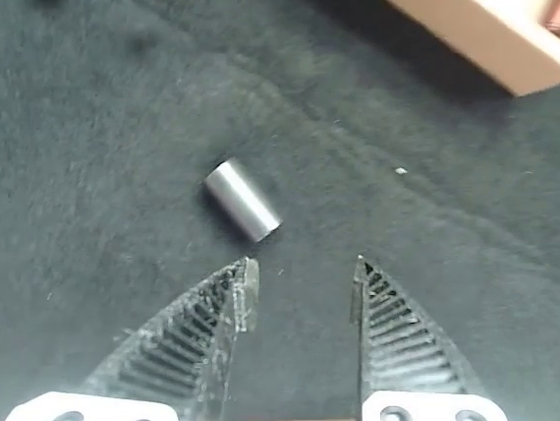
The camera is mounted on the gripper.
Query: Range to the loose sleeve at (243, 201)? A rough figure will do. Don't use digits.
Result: nineteen centimetres
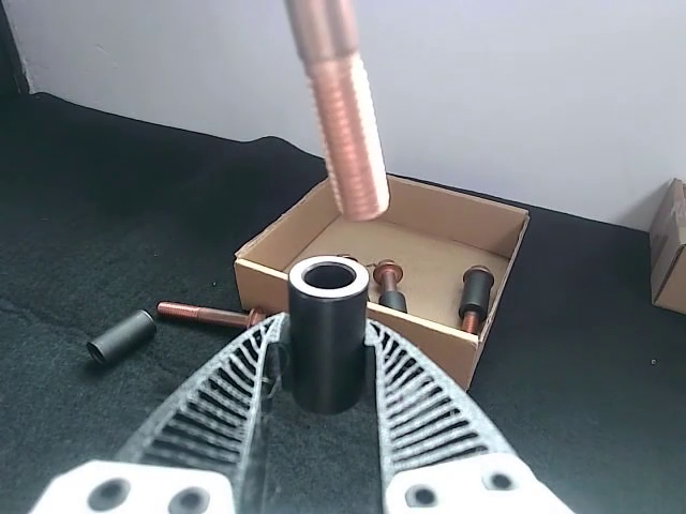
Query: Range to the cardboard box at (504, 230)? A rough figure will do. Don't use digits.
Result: thirty-seven centimetres
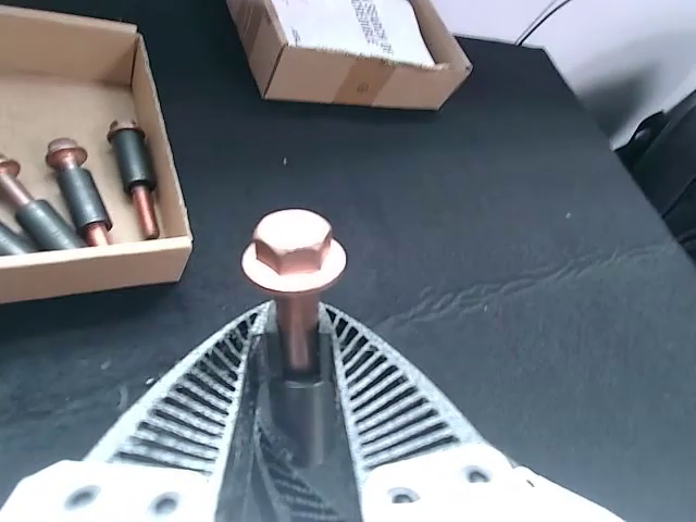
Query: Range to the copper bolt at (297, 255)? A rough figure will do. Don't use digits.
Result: ten centimetres
